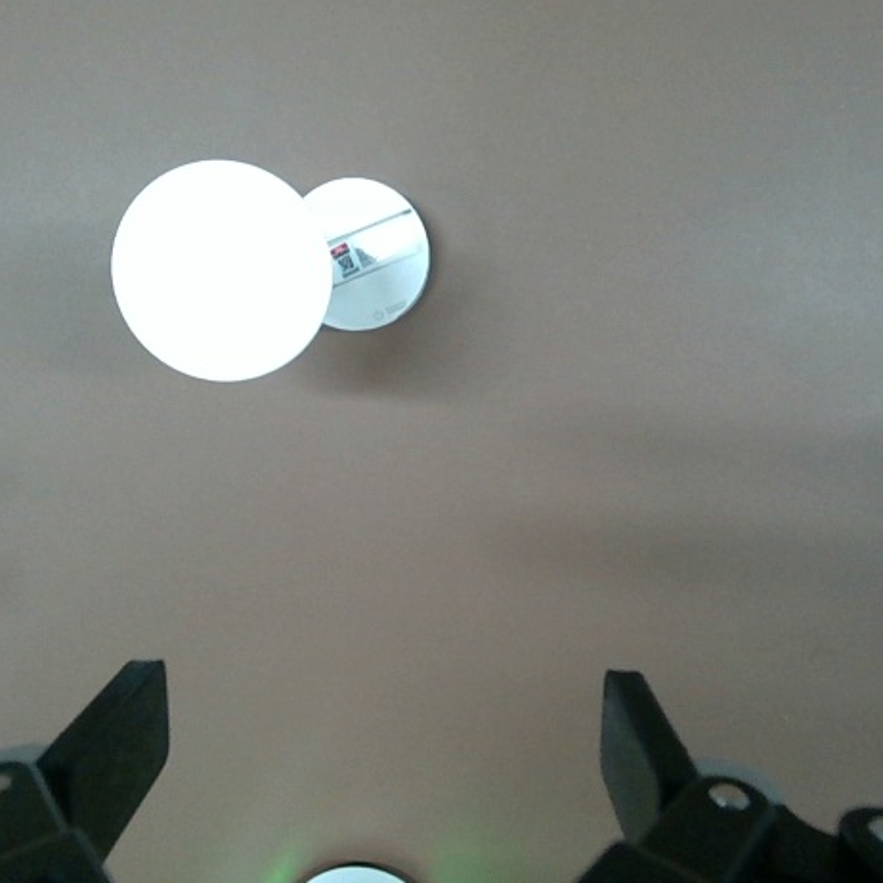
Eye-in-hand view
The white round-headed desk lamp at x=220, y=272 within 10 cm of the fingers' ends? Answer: no
